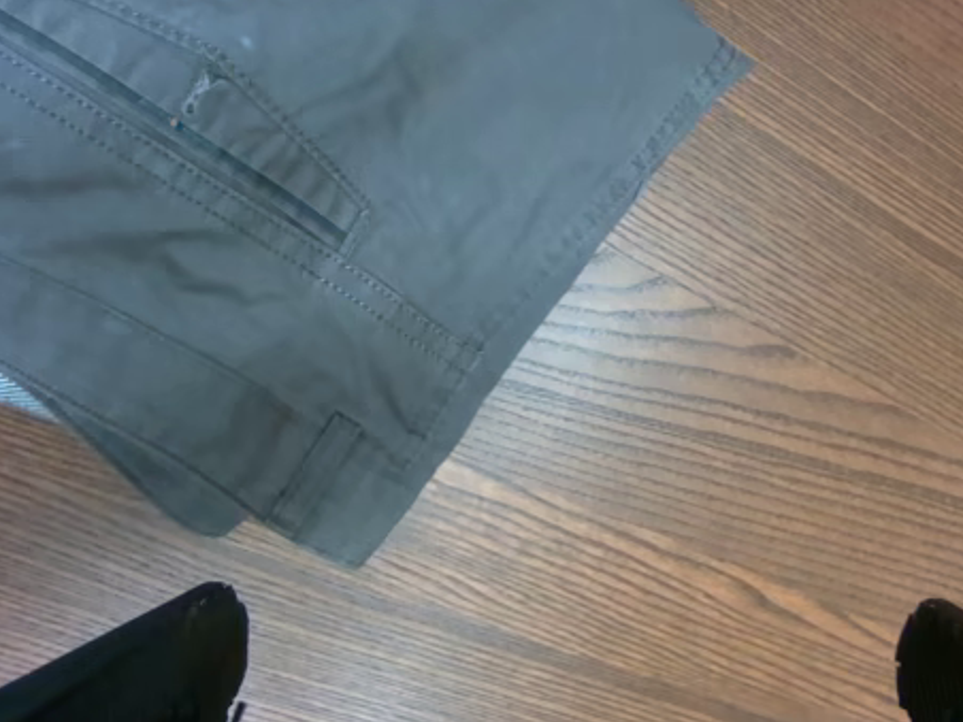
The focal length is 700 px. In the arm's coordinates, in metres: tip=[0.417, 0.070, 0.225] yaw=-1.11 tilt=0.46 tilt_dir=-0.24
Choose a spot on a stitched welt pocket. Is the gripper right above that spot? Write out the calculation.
Stitched welt pocket: pixel (160, 107)
Going straight down, the gripper lands at: (434, 420)
Error right in the image ≈ -0.084 m
Error up in the image ≈ 0.104 m
Image right, in the arm's axes = (cos(yaw), sin(yaw)) = (cos(-1.11), sin(-1.11)) = (0.445, -0.896)
Image up, in the arm's axes = (-sin(yaw), cos(yaw)) = (0.896, 0.445)
Move = error right × image right + error up × image up = -0.084 × (0.445, -0.896) + 0.104 × (0.896, 0.445) = (0.056, 0.122) m
Target = tip + move = (0.417, 0.070) + (0.056, 0.122) = (0.473, 0.192) m
Length of the move = √(0.056² + 0.122²) = 0.134 m
Lined up (within 0.02 m)? 0.134 ≥ 0.02, so no
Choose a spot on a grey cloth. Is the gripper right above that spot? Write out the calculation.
Grey cloth: pixel (265, 199)
Going straight down, the gripper lands at: (434, 420)
Error right in the image ≈ -0.055 m
Error up in the image ≈ 0.078 m
Image right, in the arm's axes = (cos(yaw), sin(yaw)) = (cos(-1.11), sin(-1.11)) = (0.445, -0.896)
Image up, in the arm's axes = (-sin(yaw), cos(yaw)) = (0.896, 0.445)
Move = error right × image right + error up × image up = -0.055 × (0.445, -0.896) + 0.078 × (0.896, 0.445) = (0.045, 0.084) m
Target = tip + move = (0.417, 0.070) + (0.045, 0.084) = (0.462, 0.154) m
Length of the move = √(0.045² + 0.084²) = 0.095 m
Lined up (within 0.02 m)? 0.095 ≥ 0.02, so no
